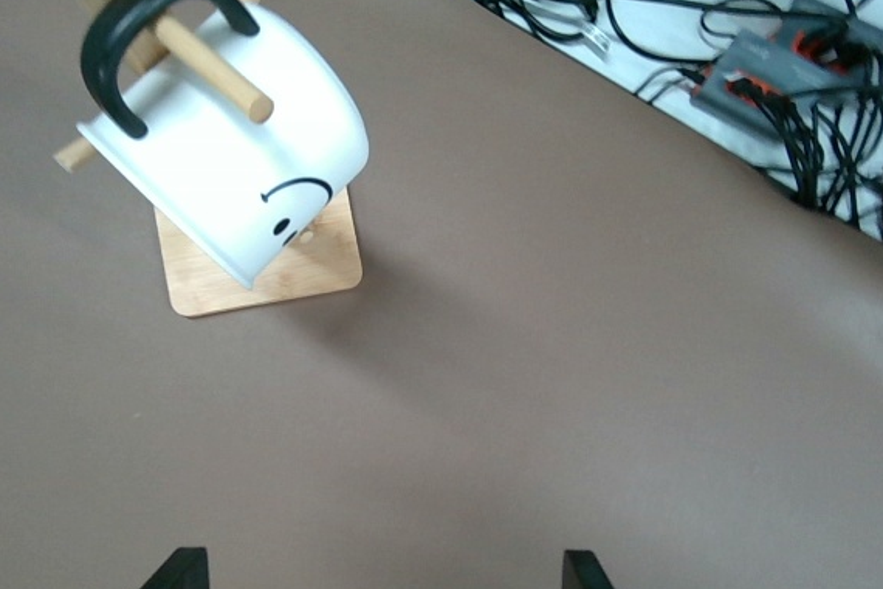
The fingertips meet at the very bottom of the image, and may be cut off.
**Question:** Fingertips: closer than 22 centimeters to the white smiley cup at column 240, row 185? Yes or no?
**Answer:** Yes.

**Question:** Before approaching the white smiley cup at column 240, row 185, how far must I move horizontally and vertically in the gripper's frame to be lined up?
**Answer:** Left by 6.1 centimeters and up by 12.2 centimeters.

